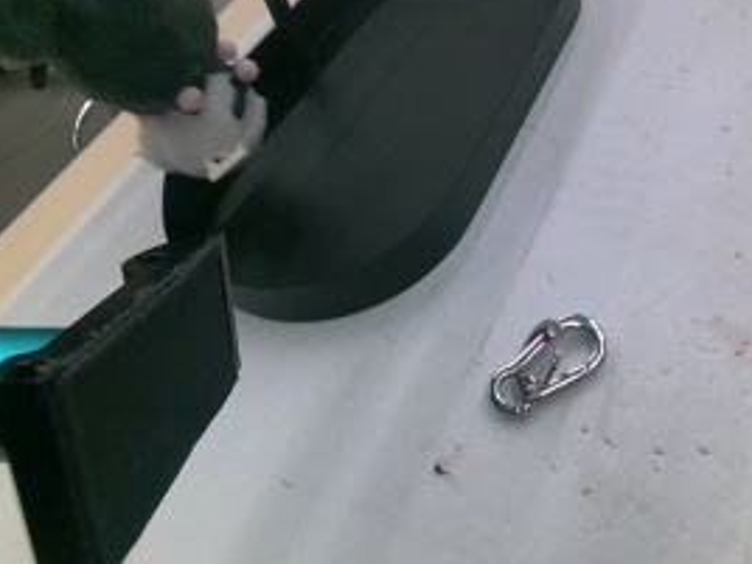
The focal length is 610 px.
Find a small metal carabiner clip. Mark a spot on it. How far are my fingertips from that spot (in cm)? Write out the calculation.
Where the fingertips would meet: at (510, 261), depth ~ 11.2 cm
Small metal carabiner clip: at (534, 388), depth ~ 22.0 cm
Ahead = object depth - fingertip depth = 22.0 - 11.2 = 10.8 cm
Right of the fingertips ~ 1.9 cm
Down from the fingertips ~ 5.3 cm
Distance = sqrt(ahead**2 + right**2 + down**2) = sqrt(10.8**2 + 1.9**2 + 5.3**2) = 12.2 cm
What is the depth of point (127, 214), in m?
0.323
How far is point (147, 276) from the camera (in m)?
0.076
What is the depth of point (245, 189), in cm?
31.3
